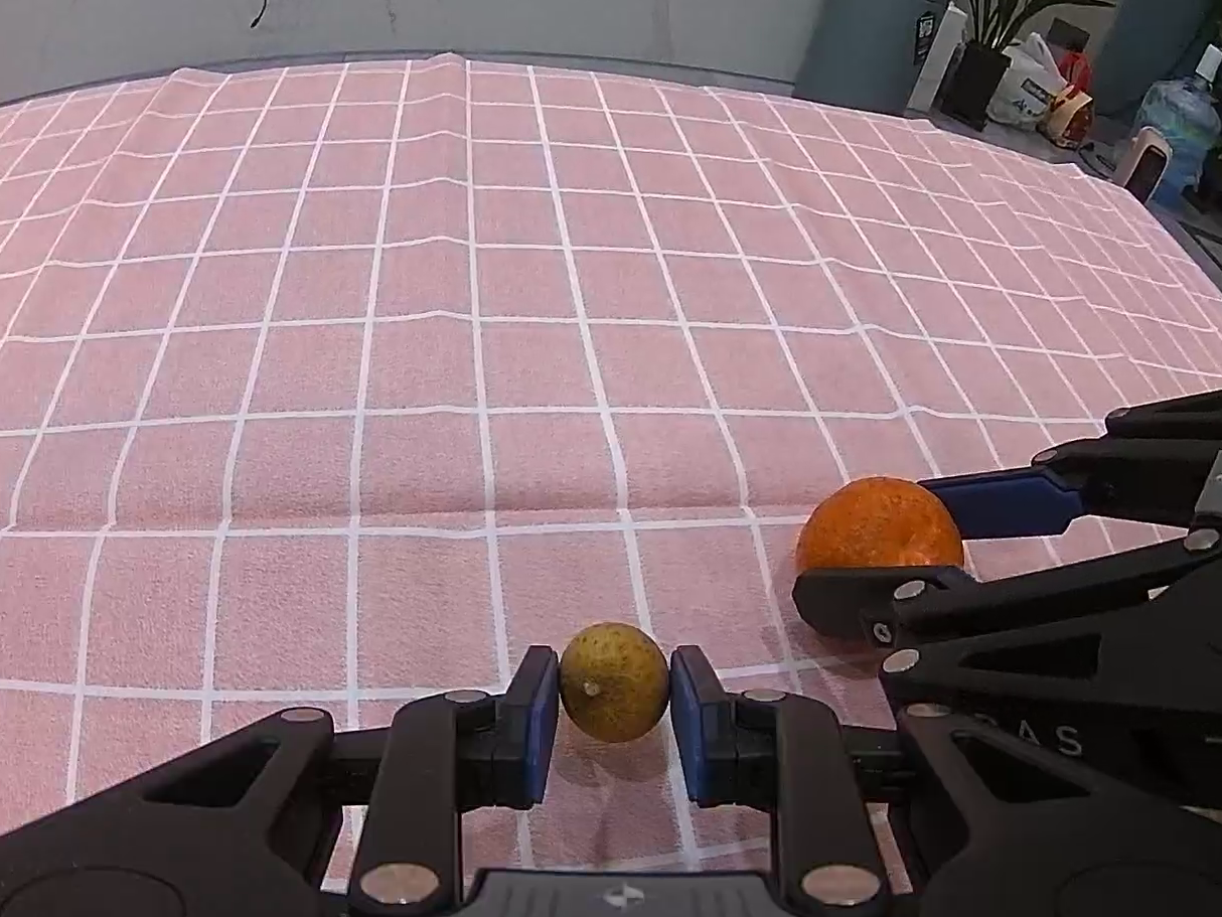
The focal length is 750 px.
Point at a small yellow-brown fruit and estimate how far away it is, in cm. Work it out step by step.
Pixel: (615, 694)
Opposite edges: (615, 622), (615, 743)
Size in the image = 743 − 622 = 121 px
Real size ≈ 2.6 cm
Distance = focal length × real size ÷ size in the image = 750 × 2.6 ÷ 121 = 16.1 cm
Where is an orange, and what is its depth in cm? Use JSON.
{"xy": [877, 520], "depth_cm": 18.8}
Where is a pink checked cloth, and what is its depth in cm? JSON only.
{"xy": [419, 379], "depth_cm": 23.7}
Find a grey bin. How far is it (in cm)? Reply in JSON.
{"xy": [882, 27], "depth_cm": 122.4}
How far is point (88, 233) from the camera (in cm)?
25.9
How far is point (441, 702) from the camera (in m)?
0.11
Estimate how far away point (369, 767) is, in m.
0.10
